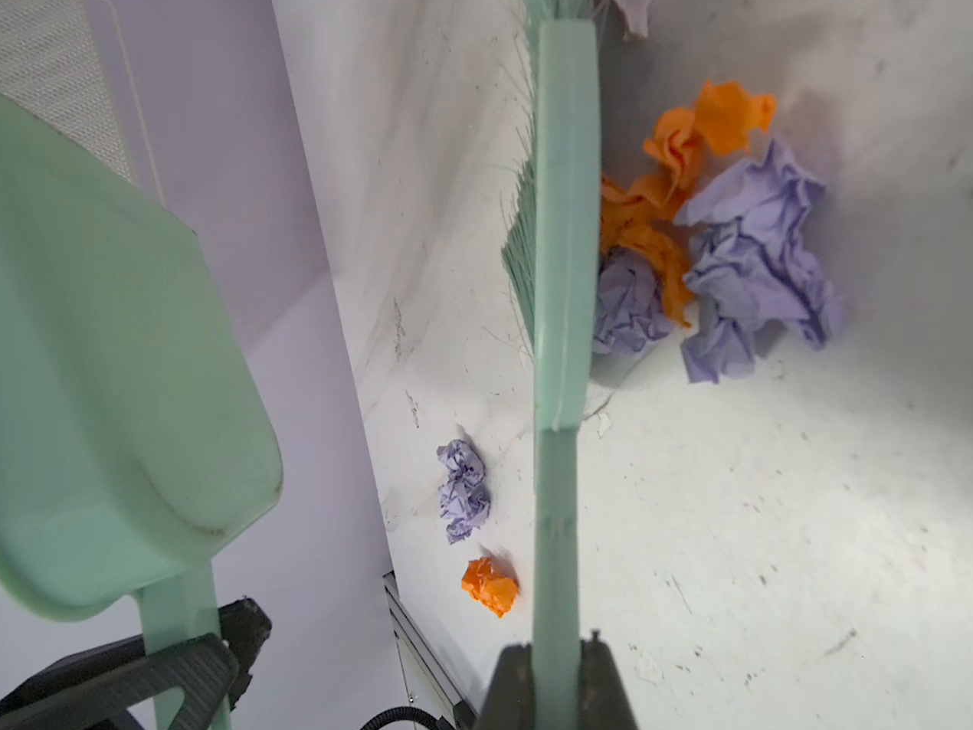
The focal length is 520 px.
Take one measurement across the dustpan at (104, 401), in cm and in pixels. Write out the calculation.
Physical size ≈ 15.1 cm
Endpoints: (47, 124), (156, 650)
Size in the image = √((156 - 47)² + (650 - 124)²) = 537 px
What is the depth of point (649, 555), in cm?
18.8
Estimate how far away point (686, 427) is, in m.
0.158
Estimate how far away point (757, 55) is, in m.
0.115
